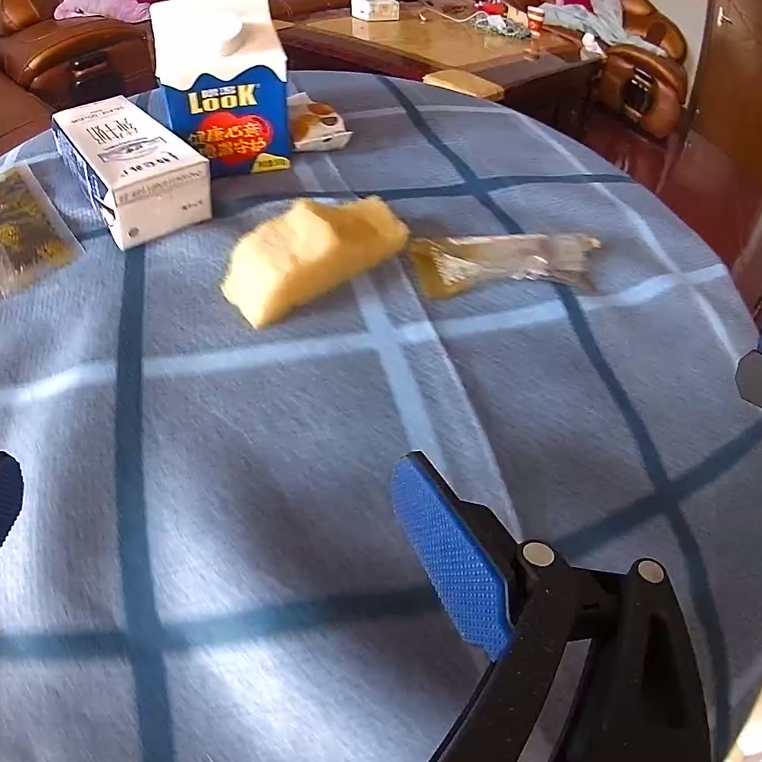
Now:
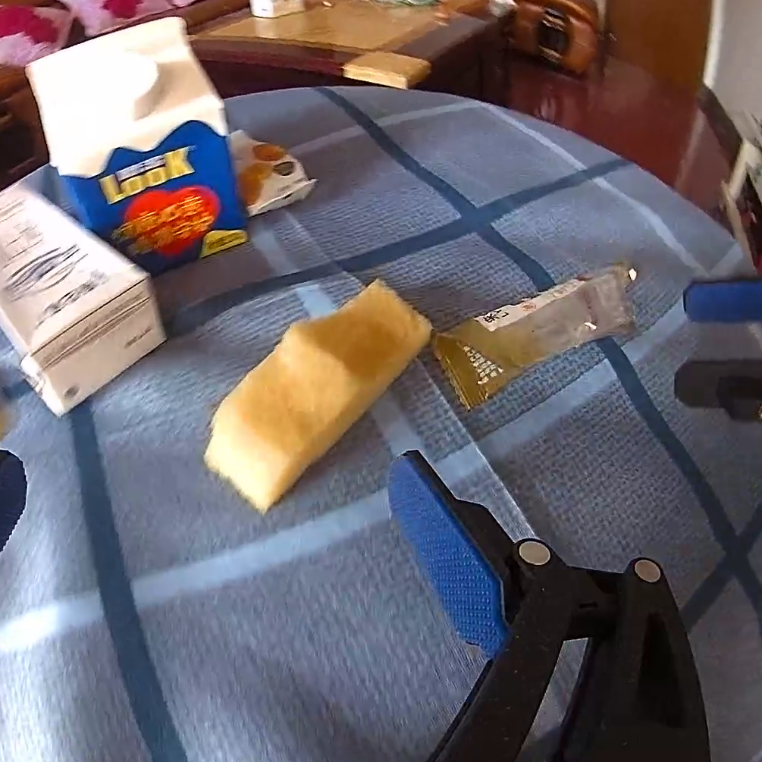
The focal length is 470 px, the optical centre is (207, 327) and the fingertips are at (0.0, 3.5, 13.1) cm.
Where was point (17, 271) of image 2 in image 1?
[111, 146]
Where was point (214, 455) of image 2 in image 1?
[227, 286]
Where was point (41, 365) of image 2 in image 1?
[116, 202]
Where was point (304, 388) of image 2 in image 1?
[299, 236]
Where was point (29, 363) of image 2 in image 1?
[104, 211]
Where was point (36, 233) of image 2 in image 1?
[130, 127]
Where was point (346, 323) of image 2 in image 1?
[342, 212]
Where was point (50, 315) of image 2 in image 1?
[132, 171]
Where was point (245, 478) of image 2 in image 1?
[246, 303]
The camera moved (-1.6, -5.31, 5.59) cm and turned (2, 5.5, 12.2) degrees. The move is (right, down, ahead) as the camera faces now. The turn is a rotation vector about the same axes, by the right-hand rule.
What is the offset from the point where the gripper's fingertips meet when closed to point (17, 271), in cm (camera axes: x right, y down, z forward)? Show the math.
Same point in image 1: (111, 146)
Lens distortion: too large to triangulate
Depth ≈ 18.5 cm
Right of the camera ≈ -8.0 cm
Down from the camera ≈ -2.4 cm
From the fingertips = (right, down, depth) − fingertips = (-8.0, -2.4, 18.5) − (0.0, 3.5, 13.1) = (-8.0, -5.9, 5.4) cm
Between the fingers? no
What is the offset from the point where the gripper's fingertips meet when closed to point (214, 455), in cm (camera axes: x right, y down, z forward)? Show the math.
Same point in image 1: (227, 286)
Lens distortion: small
Without the rotation = (227, 286) rotated by (-2, -5.5, -12.2) degrees = (175, 304)
Disparity in y = 304 − 455 = -151 px
Pixels from centre = 304 − 327 = -23 px
Depth = (focal length × move down − pixels from centre × move ahead) / disparity = (470 × (-5.31) − (-23) × 5.59) / (-151) = (-2495.7 − (-128.57)) / (-151) = -2367.13 / (-151) = 15.7 cm
Right of the camera = (x − centre x) × depth / focal length = (214 − 207) × 15.7 / 470 = 0.2 cm
Down from the camera = (y − centre y) × depth / focal length = (455 − 327) × 15.7 / 470 = 4.3 cm
From the fingertips = (right, down, depth) − fingertips = (0.2, 4.3, 15.7) − (0.0, 3.5, 13.1) = (0.2, 0.8, 2.6) cm
Between the fingers? no
